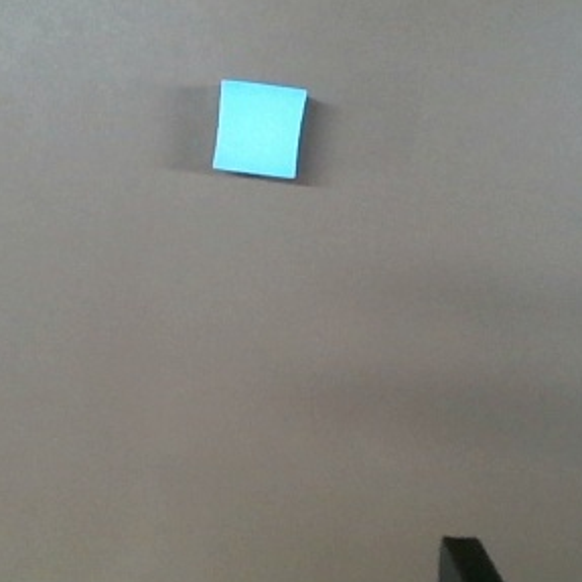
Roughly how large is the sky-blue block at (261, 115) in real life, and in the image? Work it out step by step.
Physical span ≈ 6.2 cm
Opposite edges: (254, 172), (265, 84)
Span in the image = sqrt((265 - 254)^2 + (172 - 84)^2) = 89 px
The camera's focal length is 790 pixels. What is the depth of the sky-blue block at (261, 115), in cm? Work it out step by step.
Depth = focal length * physical span / span in the image = 790 * 6.2 / 89 = 55.0 cm
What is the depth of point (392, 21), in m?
0.586
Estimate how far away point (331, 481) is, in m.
0.649
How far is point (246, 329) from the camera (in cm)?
62.8
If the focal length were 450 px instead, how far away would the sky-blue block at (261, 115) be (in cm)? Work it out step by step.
Depth = focal length * physical span / span in the image = 450 * 6.2 / 89 = 31.3 cm
